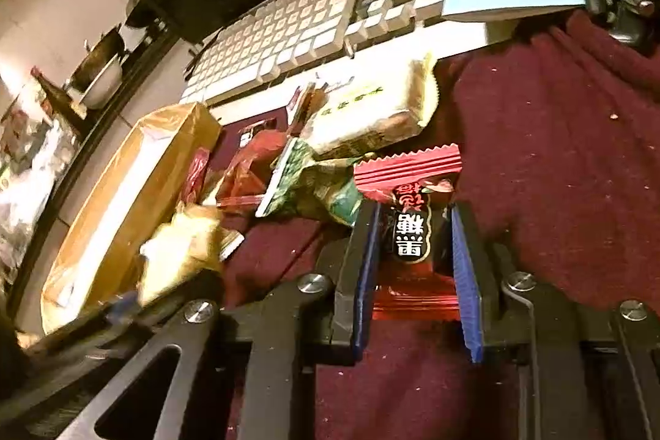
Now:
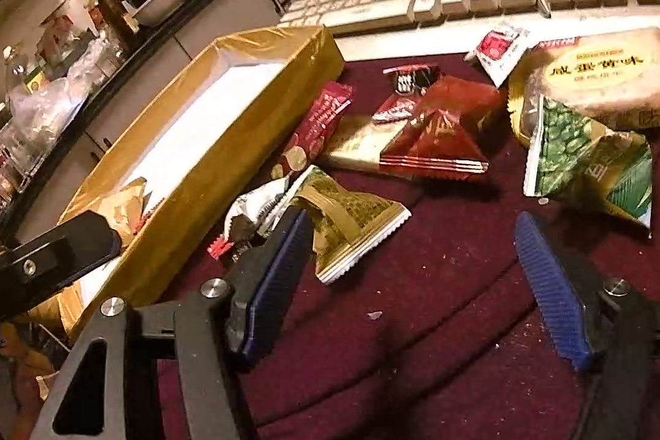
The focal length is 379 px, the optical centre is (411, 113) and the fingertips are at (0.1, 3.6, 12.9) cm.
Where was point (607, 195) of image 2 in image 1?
[329, 208]
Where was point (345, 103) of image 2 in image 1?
[205, 163]
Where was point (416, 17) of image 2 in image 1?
[264, 79]
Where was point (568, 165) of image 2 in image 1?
[286, 193]
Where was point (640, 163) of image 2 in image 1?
[351, 181]
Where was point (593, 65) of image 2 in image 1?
[348, 102]
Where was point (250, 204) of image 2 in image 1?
[149, 248]
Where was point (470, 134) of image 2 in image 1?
[257, 175]
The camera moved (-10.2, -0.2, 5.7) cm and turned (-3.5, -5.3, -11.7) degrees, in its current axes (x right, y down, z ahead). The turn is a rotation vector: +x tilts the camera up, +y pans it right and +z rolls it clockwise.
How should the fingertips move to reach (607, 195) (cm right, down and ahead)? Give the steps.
Same point in image 1: (329, 208)
Lens distortion: too large to triangulate
Depth ≈ 12.2 cm
Right of the camera ≈ 7.1 cm
Down from the camera ≈ 3.0 cm
From the fingertips = (right, down, depth) − fingertips = (7.1, 3.0, 12.2) − (0.1, 3.6, 12.9) = (7.0, -0.6, -0.7) cm
Between the fingers? no
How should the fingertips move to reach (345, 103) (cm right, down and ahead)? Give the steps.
Same point in image 1: (205, 163)
Lens distortion: too large to triangulate
Depth ≈ 22.5 cm
Right of the camera = (x − centre x) × depth ÷ focal length = (345 − 411) × 22.5 ÷ 379 = -3.9 cm
Down from the camera = (y − centre y) × depth ÷ focal length = (103 − 113) × 22.5 ÷ 379 = -0.6 cm
From the fingertips = (right, down, depth) − fingertips = (-3.9, -0.6, 22.5) − (0.1, 3.6, 12.9) = (-4.0, -4.2, 9.6) cm
Between the fingers? no
